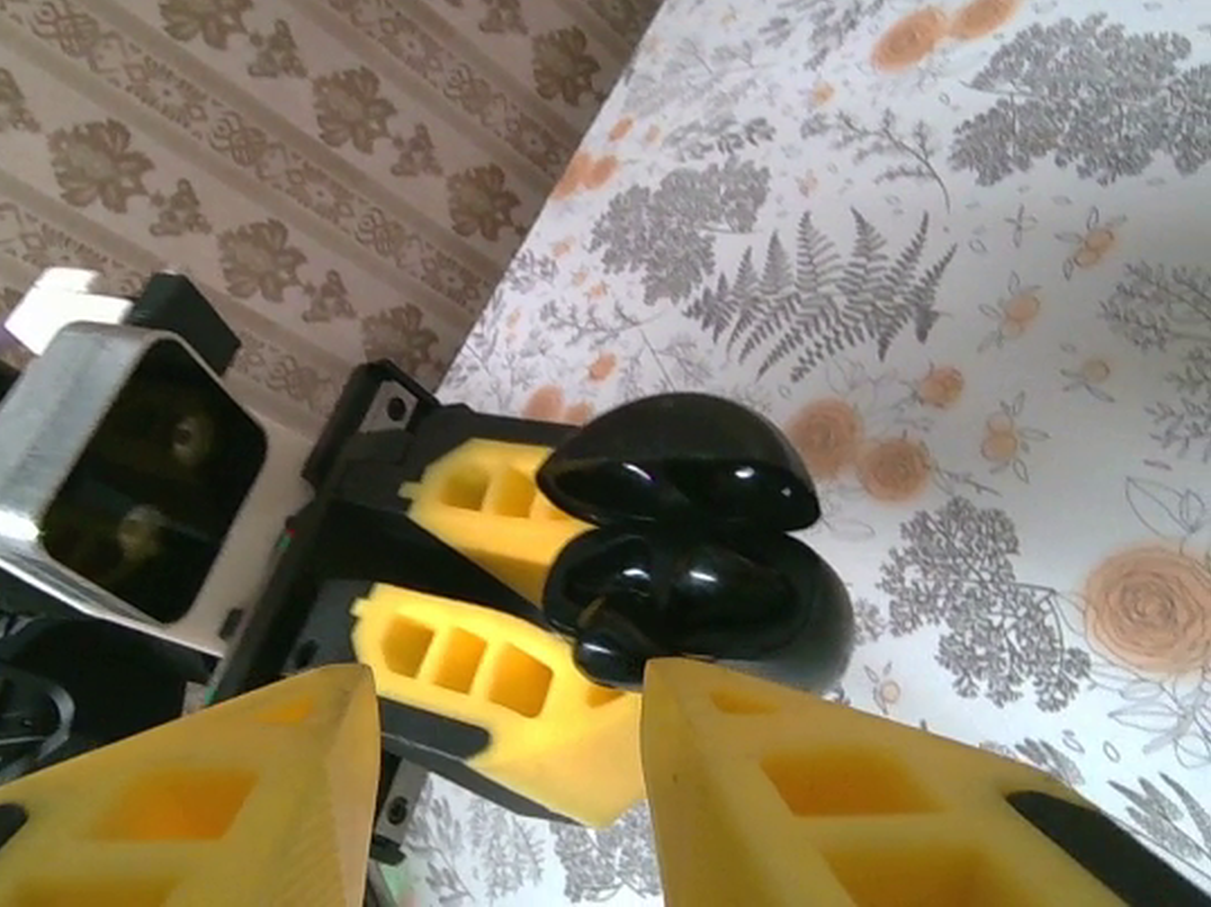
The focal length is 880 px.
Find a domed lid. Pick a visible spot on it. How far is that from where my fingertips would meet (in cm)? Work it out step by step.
Where the fingertips would meet: at (510, 701), depth ≈ 9.3 cm
Domed lid: at (676, 458), depth ≈ 13.1 cm
Forward = object depth - fingertip depth = 13.1 - 9.3 = 3.8 cm
Right of the fingertips ≈ 2.5 cm
Down from the fingertips ≈ -2.2 cm
Straight-line distance = √(forward² + right² + down²) = √(3.8² + 2.5² + (-2.2)²) = 5.1 cm
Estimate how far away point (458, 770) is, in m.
0.150
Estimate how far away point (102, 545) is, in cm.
14.1
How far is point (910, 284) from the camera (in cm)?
40.4
